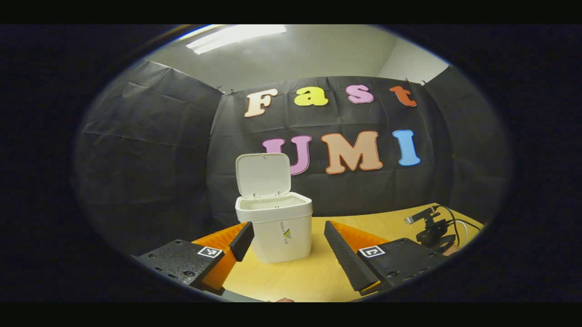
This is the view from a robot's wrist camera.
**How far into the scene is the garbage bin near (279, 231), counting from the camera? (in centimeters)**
35.3 cm

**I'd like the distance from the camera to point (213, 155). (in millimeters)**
963 mm

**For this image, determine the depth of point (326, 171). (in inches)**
32.3 in

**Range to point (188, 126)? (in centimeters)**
75.1 cm

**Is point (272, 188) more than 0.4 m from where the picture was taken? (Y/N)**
Y

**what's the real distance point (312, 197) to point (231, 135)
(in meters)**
0.752 m

